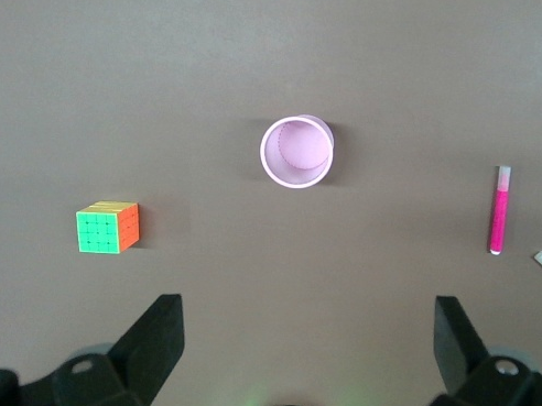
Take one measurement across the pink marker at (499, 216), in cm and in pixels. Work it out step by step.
True span ≈ 13.1 cm
Edges: (495, 254), (506, 166)
Apparent span = √((506 - 495)² + (254 - 166)²) = 89 px
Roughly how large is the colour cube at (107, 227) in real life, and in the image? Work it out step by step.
True span ≈ 7.8 cm
Edges: (107, 201), (107, 253)
Apparent span = 253 - 201 = 52 px
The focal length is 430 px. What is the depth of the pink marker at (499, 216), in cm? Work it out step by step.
Depth = focal length · true span / apparent span = 430 · 13.1 / 89 = 63.3 cm
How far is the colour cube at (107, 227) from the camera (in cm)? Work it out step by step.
Depth = focal length · true span / apparent span = 430 · 7.8 / 52 = 64.5 cm
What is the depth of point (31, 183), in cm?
65.4
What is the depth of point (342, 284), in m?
0.659
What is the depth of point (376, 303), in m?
0.662
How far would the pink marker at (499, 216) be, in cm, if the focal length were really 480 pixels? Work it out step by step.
Depth = focal length · true span / apparent span = 480 · 13.1 / 89 = 70.7 cm
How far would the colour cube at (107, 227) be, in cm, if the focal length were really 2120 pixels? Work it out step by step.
Depth = focal length · true span / apparent span = 2120 · 7.8 / 52 = 318.0 cm
